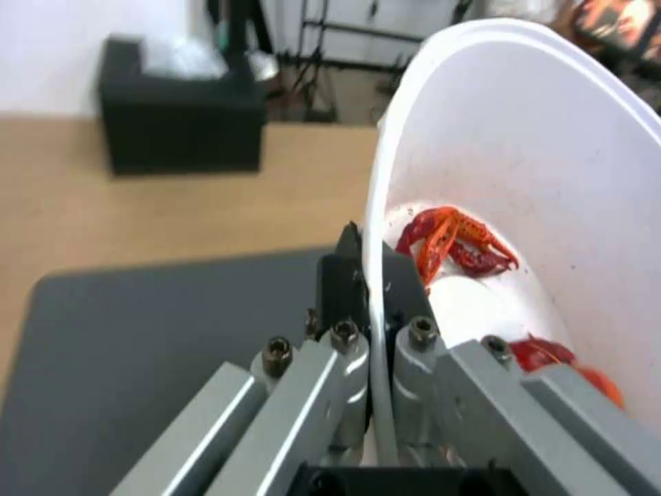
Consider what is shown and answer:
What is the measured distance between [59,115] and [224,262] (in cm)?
31.0

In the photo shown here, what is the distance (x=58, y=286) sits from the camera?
32.4 cm

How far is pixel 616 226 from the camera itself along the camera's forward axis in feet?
0.71

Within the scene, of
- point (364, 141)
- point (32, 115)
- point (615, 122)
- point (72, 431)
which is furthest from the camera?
point (364, 141)

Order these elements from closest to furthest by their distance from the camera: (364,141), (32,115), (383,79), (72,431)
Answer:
(72,431)
(32,115)
(364,141)
(383,79)

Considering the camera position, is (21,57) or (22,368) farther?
(21,57)

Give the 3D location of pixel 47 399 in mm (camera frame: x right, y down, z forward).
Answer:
(-230, 92, 270)

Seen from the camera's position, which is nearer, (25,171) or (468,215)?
(468,215)

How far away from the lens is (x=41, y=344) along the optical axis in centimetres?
29.2

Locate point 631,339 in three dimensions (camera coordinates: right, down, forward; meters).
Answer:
(0.189, 0.042, 0.209)

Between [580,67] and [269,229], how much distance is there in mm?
332

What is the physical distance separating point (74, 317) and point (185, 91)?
0.815 feet

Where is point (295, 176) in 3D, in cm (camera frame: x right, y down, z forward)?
(-5.1, -8.3, 50.5)

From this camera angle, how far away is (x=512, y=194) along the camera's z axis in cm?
24.3

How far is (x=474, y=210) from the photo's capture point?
252 mm

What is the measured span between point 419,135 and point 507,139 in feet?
0.23

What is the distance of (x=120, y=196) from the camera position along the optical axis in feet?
1.33

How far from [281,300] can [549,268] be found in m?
0.25

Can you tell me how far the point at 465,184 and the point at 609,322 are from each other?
4.49 inches

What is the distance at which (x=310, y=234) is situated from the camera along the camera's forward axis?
1.456 ft

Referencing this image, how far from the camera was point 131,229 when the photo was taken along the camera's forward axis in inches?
15.15

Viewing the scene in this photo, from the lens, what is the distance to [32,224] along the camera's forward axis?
0.36m

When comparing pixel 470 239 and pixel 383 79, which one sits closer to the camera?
pixel 470 239
